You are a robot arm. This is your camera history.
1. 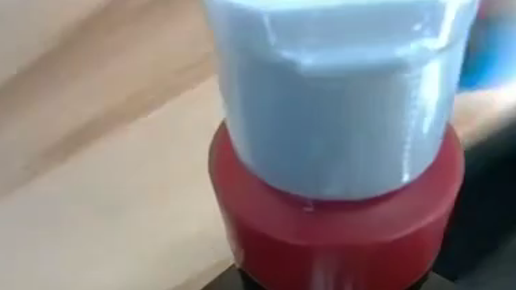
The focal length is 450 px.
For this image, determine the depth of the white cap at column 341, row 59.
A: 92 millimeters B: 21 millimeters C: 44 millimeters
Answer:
C
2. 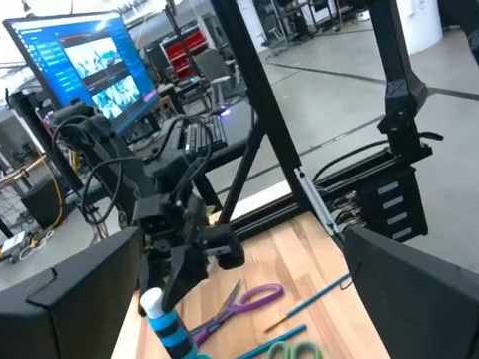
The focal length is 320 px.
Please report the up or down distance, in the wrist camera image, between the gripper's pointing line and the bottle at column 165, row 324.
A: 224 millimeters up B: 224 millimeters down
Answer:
B
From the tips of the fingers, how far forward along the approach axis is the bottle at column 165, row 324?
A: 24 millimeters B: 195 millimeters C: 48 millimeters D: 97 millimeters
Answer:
B
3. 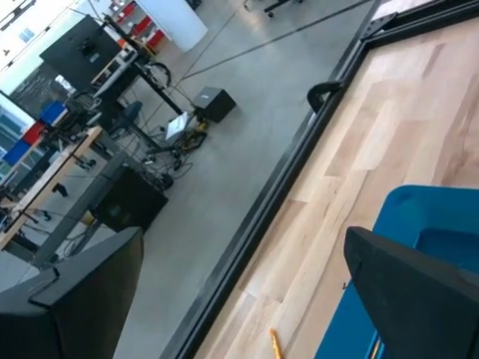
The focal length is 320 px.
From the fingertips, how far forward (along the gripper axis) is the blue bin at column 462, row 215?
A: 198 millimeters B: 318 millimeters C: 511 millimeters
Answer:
A
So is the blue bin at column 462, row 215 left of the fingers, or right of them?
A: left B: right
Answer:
B
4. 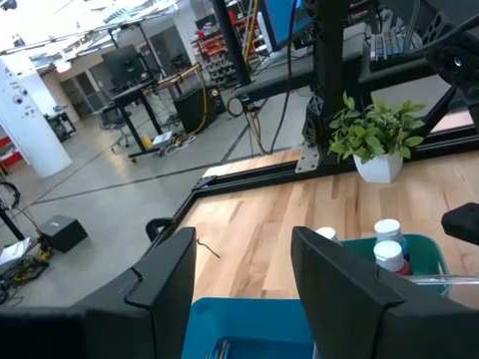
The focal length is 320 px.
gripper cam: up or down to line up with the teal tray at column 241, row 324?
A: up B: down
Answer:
B
